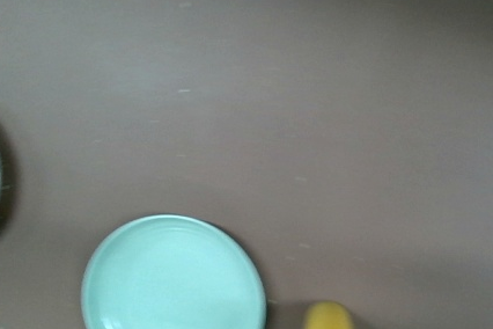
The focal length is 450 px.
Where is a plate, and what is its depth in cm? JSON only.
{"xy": [173, 293], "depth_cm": 50.1}
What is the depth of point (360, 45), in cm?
45.7
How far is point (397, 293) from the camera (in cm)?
48.6
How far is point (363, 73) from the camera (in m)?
0.46
